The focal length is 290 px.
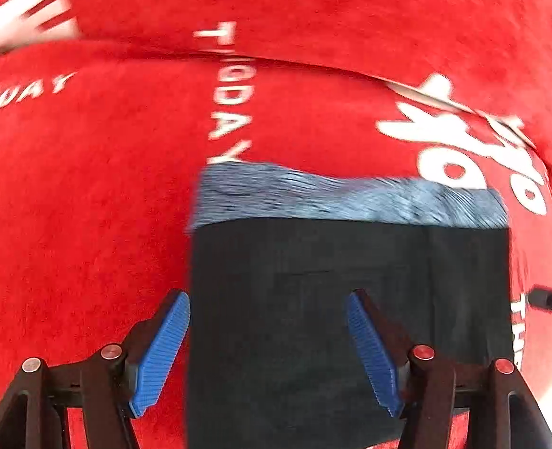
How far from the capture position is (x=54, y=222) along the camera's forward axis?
209 millimetres

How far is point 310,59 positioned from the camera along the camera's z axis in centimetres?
28.5

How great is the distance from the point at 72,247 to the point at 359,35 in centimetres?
34.5

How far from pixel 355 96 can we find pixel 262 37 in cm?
12.1

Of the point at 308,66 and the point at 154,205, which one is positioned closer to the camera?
the point at 154,205

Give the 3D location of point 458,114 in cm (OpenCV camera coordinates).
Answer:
(25.9, -15.3, 33.6)

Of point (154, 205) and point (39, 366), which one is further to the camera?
point (154, 205)

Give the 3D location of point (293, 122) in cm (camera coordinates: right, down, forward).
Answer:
(1.7, -9.8, 27.2)

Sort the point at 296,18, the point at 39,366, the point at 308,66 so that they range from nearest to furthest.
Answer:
the point at 39,366
the point at 296,18
the point at 308,66

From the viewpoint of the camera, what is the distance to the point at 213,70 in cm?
27.7

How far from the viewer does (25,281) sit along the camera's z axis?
0.616ft

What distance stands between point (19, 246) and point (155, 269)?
142 millimetres

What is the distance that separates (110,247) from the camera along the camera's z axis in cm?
21.5

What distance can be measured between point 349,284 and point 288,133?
0.15 meters

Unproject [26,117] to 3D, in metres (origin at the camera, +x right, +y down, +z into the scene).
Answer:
(-0.271, -0.115, 0.217)

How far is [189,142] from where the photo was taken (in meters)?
0.25

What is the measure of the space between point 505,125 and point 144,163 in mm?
537

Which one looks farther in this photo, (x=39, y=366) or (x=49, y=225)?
(x=49, y=225)

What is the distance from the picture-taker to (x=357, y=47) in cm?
26.8

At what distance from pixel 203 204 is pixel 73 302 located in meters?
0.14

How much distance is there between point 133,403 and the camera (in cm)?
6.4

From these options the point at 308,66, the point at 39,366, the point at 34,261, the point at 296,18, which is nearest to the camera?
the point at 39,366

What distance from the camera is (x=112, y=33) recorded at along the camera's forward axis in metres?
0.25
